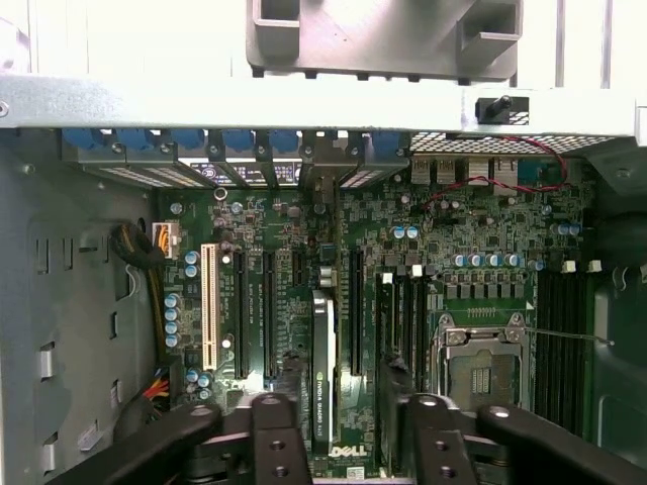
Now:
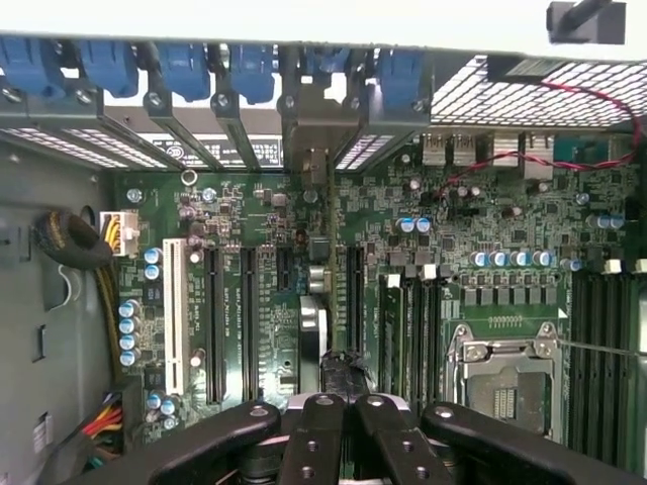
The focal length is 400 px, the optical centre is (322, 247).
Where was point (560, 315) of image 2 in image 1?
[528, 307]
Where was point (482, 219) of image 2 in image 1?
[462, 227]
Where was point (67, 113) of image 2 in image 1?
[153, 160]
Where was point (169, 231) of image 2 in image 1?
[204, 238]
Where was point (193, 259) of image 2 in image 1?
[225, 260]
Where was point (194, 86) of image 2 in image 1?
[243, 143]
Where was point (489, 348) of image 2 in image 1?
[468, 334]
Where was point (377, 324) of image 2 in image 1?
[374, 314]
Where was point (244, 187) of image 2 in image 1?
[265, 201]
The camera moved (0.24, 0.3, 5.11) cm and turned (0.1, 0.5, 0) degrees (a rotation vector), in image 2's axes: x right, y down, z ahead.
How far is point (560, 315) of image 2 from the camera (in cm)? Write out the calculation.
Match in image 1: (528, 307)
Lens distortion: small
With the camera's turn undone = (528, 307) rotated by (-0.1, -0.5, 0) degrees = (524, 307)
Parallax in x = 524 - 560 = -36 px
Pixels from centre = 524 - 322 = 202 px
Depth = (focal length · move right - pixels from centre · move ahead) / parallax = (400 · 0.24 - 202 · 5.11) / (-36) = (96 - 1032.22) / (-36) = -936.22 / (-36) = 26.0 cm
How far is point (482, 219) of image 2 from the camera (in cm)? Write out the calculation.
Match in image 1: (462, 227)
Lens distortion: small
With the camera's turn undone = (462, 227) rotated by (-0.1, -0.5, 0) degrees = (458, 228)
Parallax in x = 458 - 482 = -24 px
Pixels from centre = 458 - 322 = 136 px
Depth = (focal length · move right - pixels from centre · move ahead) / parallax = (400 · 0.24 - 136 · 5.11) / (-24) = (96 - 694.96) / (-24) = -598.96 / (-24) = 25.0 cm
